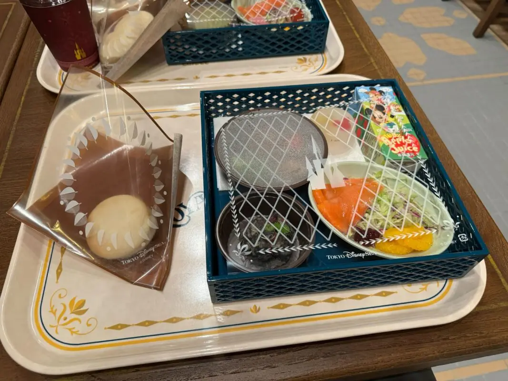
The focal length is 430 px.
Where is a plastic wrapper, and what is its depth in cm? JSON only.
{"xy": [106, 184], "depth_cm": 39.5}
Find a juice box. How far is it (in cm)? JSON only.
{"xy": [386, 128], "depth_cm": 43.7}
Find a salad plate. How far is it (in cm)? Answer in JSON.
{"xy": [389, 209], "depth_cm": 37.5}
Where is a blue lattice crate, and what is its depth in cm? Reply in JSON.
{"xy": [326, 258], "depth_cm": 38.2}
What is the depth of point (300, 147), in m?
0.423
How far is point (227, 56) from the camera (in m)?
0.564
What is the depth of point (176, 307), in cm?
37.5
